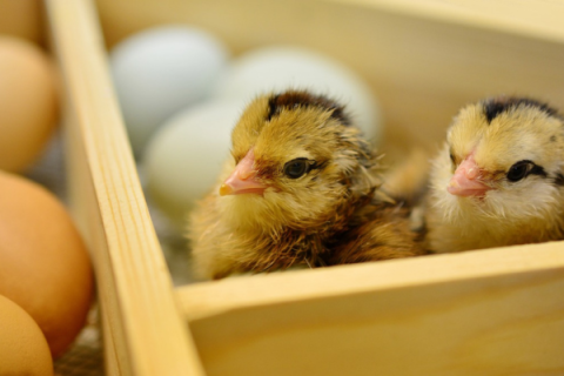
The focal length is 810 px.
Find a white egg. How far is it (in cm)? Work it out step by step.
Location: (302, 76)
Endpoints: (232, 64), (378, 103)
Size in pixels = √((378 - 232)² + (103 - 64)²) = 151 px
Real size ≈ 5.3 cm
Depth = focal length × real size / size in pixels = 810 × 5.3 / 151 = 28.4 cm
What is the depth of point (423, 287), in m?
0.152
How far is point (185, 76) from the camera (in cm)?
29.2
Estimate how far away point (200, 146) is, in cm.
24.6
